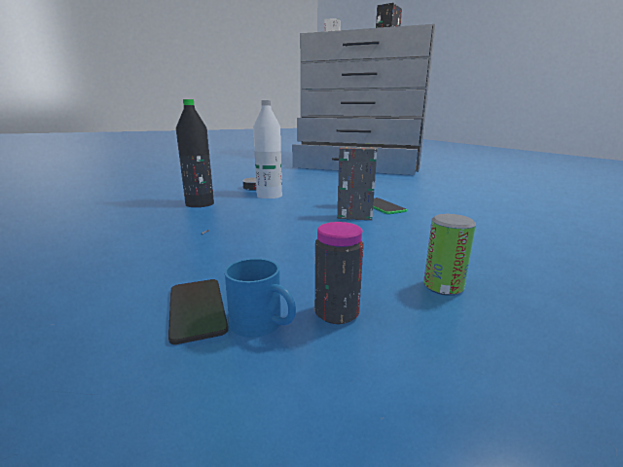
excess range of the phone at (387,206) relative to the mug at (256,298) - 0.60 meters
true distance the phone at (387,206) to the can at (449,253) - 0.52 meters
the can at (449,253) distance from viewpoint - 0.53 meters
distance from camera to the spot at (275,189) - 1.15 meters
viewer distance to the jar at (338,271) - 0.45 meters
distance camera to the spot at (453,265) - 0.53 meters
